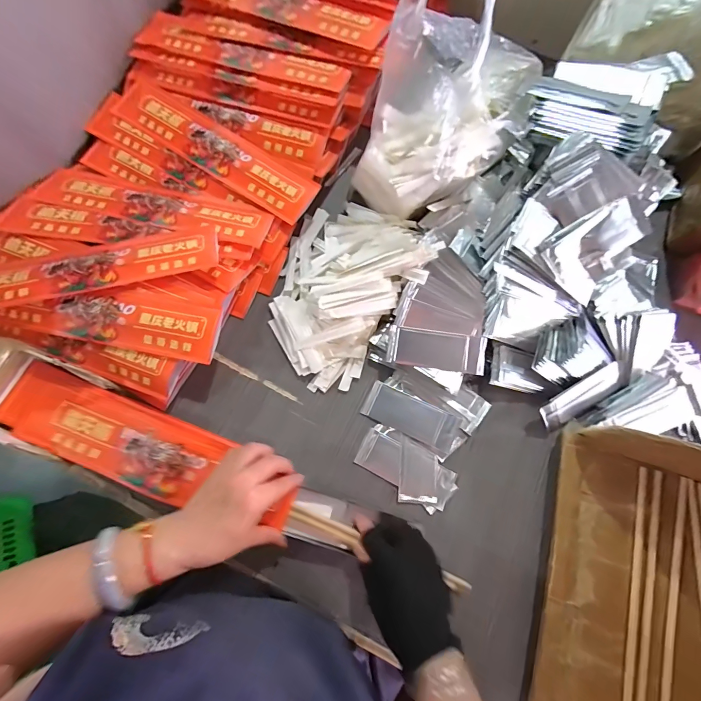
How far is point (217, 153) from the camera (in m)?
0.492
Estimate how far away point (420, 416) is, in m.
0.442
